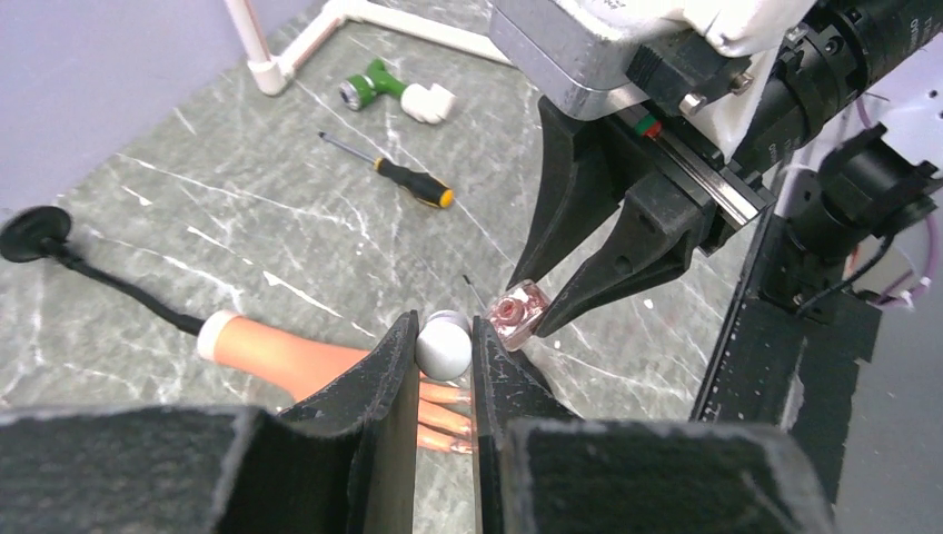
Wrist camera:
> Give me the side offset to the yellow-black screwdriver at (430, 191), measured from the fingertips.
left by 1.6 in
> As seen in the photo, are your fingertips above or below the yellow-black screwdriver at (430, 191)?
below
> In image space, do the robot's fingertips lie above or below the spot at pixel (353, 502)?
above
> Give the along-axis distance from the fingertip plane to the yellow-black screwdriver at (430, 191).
about 12.4 in
